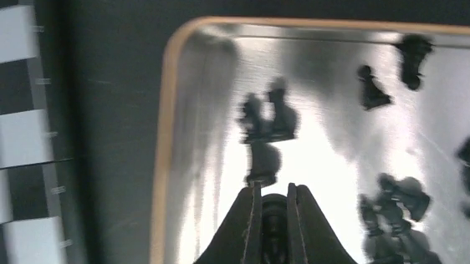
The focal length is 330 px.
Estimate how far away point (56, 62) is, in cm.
19.4
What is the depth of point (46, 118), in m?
0.19
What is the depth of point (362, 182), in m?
0.18
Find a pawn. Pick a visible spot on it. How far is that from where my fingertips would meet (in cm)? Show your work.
Where the fingertips would meet: pixel (273, 203), depth ≈ 9.6 cm
Pawn: pixel (374, 99), depth ≈ 16.6 cm
Ahead = object depth − fingertip depth = 16.6 − 9.6 = 7.0 cm
Right of the fingertips ≈ 5.3 cm
Down from the fingertips ≈ -2.9 cm
Straight-line distance = √(ahead² + right² + down²) = √(7.0² + 5.3² + (-2.9)²) = 9.2 cm
